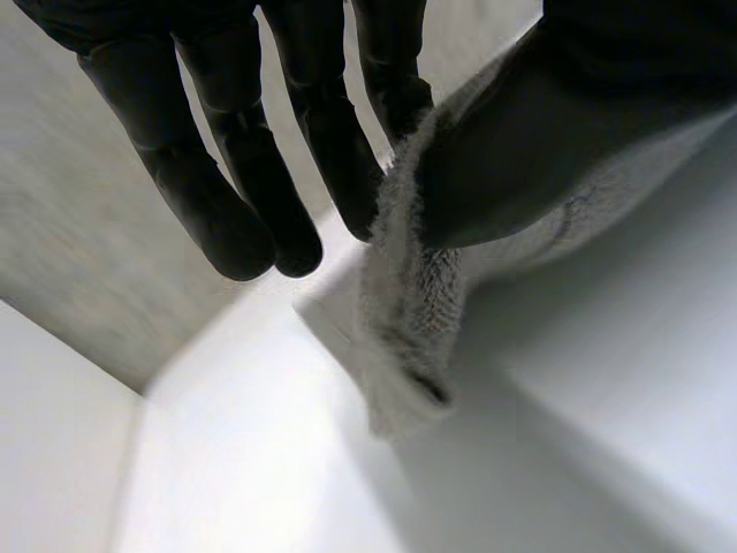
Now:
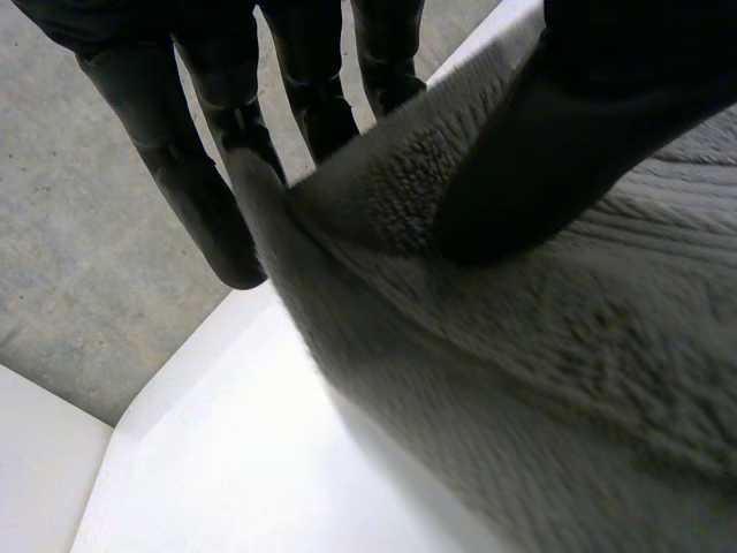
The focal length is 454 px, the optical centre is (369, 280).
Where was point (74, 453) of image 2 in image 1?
[116, 410]
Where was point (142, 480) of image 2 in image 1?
[178, 427]
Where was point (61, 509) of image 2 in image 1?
[115, 446]
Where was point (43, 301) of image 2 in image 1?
[93, 295]
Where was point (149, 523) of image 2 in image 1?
[189, 450]
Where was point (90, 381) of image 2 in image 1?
[123, 358]
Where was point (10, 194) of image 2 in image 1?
[77, 214]
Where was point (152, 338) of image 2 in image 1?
[173, 327]
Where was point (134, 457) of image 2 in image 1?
[167, 413]
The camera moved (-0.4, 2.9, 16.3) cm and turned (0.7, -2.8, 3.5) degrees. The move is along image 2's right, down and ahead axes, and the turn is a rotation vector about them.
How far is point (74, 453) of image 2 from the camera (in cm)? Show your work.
Match in image 1: (116, 410)
Lens distortion: small
Corrected for the turn = (116, 410) rotated by (-0.7, 2.8, -3.5) degrees = (152, 427)
Shift in x = 152 - 74 = 78 px
Pixels from centre = 152 - 369 = -217 px
Depth = (focal length * move right - pixels from centre * move ahead) / shift = (454 * (-0.4) - (-217) * 16.3) / 78 = (-181.6 - (-3537.1)) / 78 = 3355.5 / 78 = 43.0 cm
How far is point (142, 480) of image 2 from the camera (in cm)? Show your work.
Match in image 1: (178, 427)
Lens distortion: small
Corrected for the turn = (178, 427) rotated by (-0.7, 2.8, -3.5) degrees = (212, 441)
Shift in x = 212 - 142 = 70 px
Pixels from centre = 212 - 369 = -157 px
Depth = (focal length * move right - pixels from centre * move ahead) / shift = (454 * (-0.4) - (-157) * 16.3) / 70 = (-181.6 - (-2559.1)) / 70 = 2377.5 / 70 = 34.0 cm
